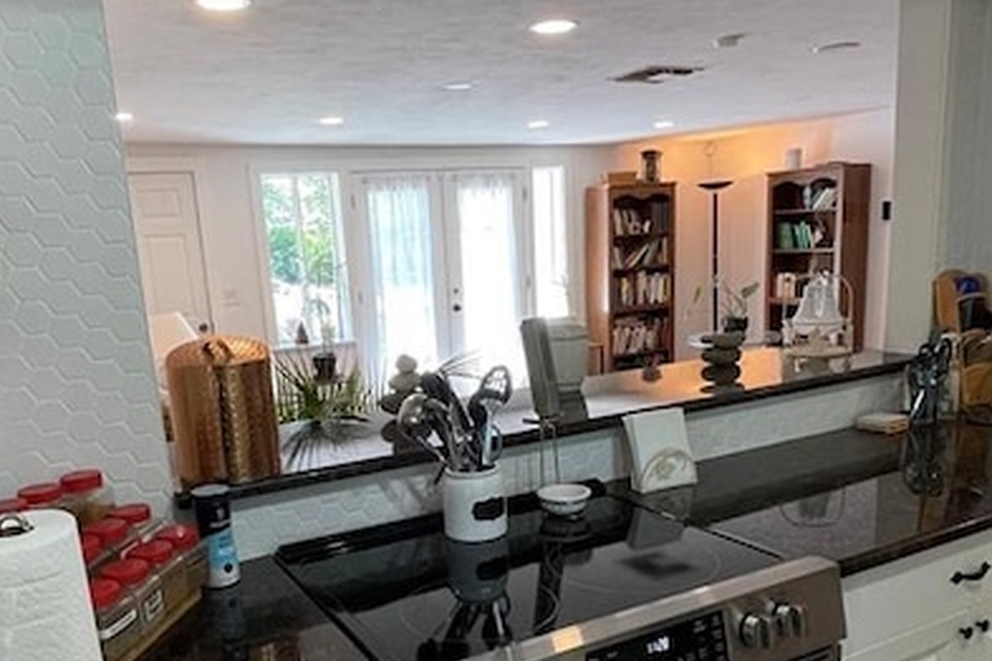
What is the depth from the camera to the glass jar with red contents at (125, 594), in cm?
125.7
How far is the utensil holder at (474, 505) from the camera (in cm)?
159.6
